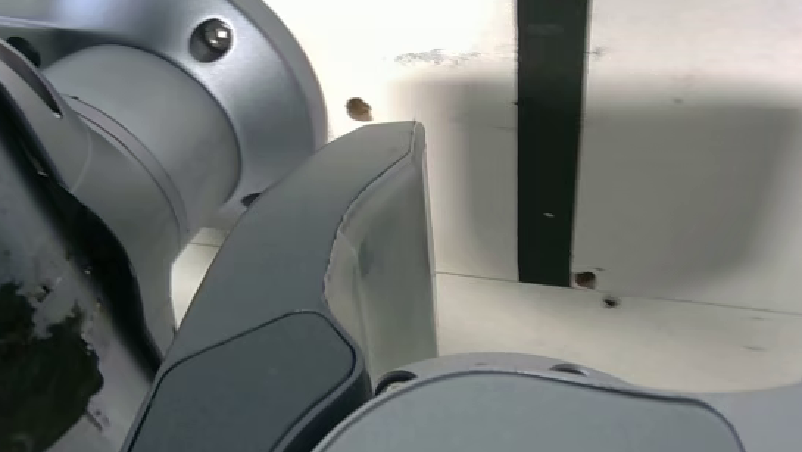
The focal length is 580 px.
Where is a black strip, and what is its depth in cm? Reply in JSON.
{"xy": [554, 47], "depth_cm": 16.4}
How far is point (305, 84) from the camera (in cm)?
18.3
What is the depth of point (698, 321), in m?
0.211
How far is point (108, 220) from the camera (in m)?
0.132
